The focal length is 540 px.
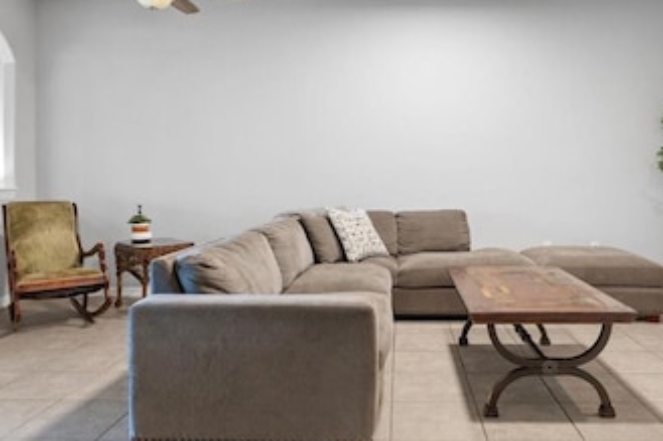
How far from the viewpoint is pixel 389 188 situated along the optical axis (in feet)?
16.7

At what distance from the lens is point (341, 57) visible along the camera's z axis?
16.5 ft

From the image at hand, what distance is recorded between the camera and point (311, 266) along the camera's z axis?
13.3ft

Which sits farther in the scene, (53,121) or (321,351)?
(53,121)

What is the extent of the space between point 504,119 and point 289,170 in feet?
6.85

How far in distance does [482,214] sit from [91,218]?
12.1ft

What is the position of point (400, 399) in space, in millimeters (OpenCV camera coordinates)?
(358, 880, 2739)

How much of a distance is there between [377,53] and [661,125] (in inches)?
107

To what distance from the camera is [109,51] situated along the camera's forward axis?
5256 mm

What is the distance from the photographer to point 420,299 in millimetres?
4176

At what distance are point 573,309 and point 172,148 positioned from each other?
13.3 feet

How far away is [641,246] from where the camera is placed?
484cm

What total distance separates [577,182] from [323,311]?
12.1ft

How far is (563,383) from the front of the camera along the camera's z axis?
9.37 ft

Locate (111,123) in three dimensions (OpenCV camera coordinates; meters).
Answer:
(-2.03, -0.93, 5.31)

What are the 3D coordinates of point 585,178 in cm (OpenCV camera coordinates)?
(240, -40, 485)

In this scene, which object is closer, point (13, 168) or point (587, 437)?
point (587, 437)

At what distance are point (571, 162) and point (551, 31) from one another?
1.24 m

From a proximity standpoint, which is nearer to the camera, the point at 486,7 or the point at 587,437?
the point at 587,437

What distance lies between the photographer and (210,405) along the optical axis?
2207mm

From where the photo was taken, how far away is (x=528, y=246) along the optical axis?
497cm
